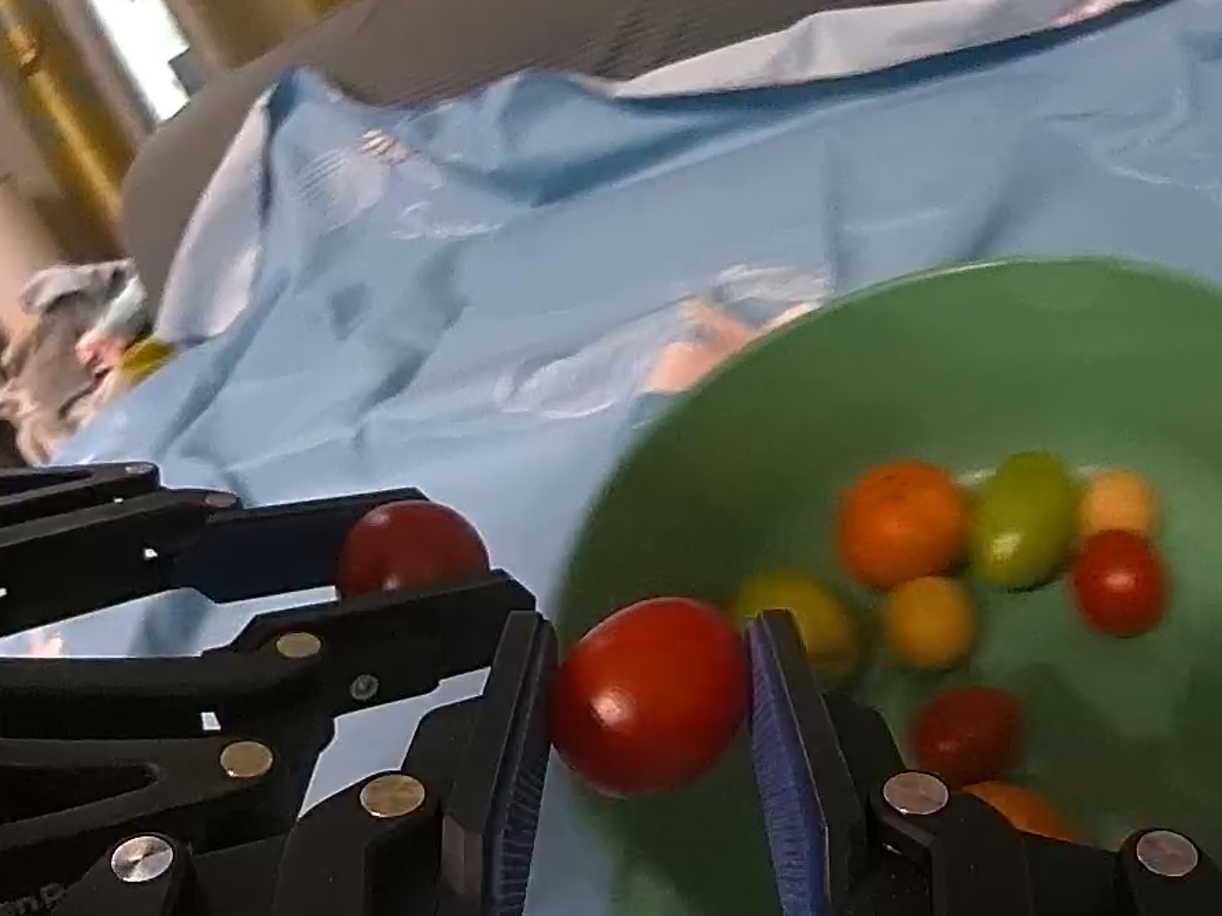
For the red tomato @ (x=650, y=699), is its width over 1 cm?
Yes

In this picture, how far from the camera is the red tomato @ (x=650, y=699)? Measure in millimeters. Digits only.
106

